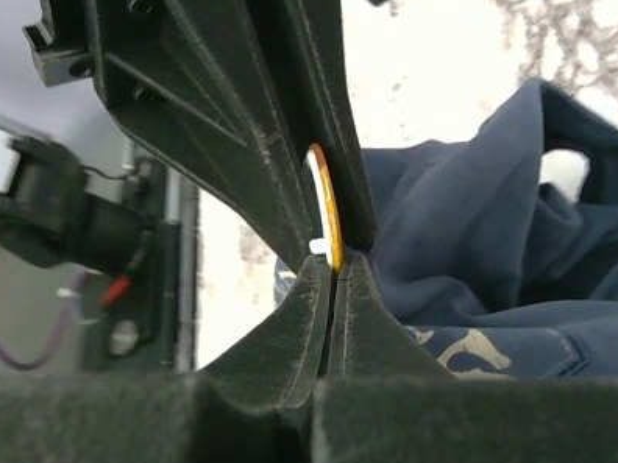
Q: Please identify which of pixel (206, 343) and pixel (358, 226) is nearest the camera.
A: pixel (358, 226)
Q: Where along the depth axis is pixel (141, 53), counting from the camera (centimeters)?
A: 16.6 cm
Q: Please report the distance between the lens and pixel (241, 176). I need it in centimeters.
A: 16.8 cm
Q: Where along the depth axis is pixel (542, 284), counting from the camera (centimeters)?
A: 25.8 cm
